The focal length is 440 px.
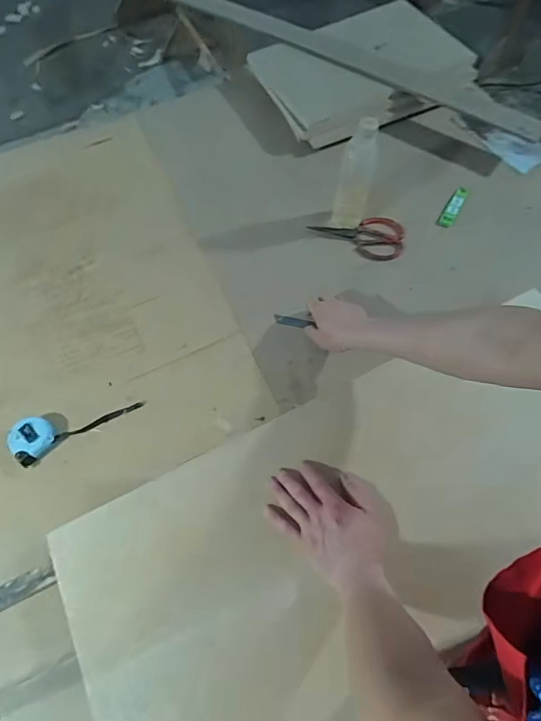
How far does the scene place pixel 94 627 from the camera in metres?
0.57

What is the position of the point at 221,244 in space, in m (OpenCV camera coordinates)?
(-0.096, -0.226, 0.861)

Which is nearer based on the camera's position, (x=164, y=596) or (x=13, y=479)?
(x=164, y=596)

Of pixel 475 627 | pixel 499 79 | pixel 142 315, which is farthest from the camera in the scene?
pixel 499 79

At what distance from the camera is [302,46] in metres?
0.90

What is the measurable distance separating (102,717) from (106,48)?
6.781ft

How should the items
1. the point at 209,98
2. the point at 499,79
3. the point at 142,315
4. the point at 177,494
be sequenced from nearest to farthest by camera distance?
the point at 177,494 → the point at 142,315 → the point at 209,98 → the point at 499,79

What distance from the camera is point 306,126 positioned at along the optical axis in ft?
3.06

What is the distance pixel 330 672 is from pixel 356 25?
1.08 m

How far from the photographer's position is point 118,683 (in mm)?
554

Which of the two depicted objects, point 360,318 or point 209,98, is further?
point 209,98

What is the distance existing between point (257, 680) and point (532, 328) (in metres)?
0.55

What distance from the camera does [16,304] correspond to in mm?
823

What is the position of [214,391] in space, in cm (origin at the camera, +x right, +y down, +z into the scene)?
(-9.4, 5.2, 74.8)

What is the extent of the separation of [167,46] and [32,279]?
131.4cm

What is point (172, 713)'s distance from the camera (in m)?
0.55

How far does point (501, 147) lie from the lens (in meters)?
0.91

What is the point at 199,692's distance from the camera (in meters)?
0.56

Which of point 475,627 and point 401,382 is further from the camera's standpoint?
point 401,382

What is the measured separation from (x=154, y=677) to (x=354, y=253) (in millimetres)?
740

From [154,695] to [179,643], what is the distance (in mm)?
60

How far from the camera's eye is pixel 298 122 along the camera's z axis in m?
0.93

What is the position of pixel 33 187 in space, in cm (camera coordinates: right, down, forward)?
(-48.2, -35.2, 90.2)
